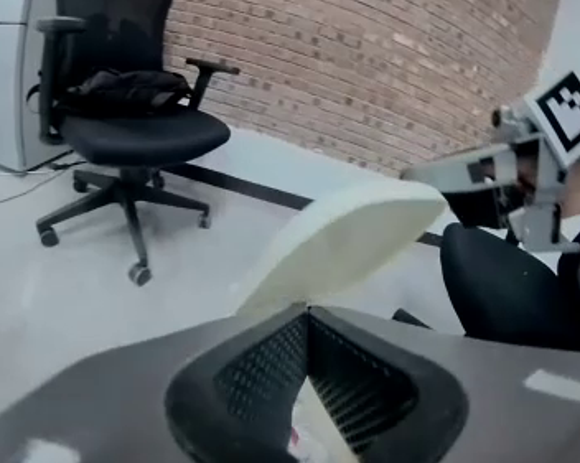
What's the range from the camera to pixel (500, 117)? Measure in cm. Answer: ~17.8 centimeters
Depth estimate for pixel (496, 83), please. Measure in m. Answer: ~1.034 meters
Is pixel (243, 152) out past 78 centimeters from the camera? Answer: yes
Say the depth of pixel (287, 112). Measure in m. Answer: ~1.201 meters
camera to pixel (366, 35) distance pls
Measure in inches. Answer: ~38.0 inches
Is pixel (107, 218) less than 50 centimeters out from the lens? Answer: no
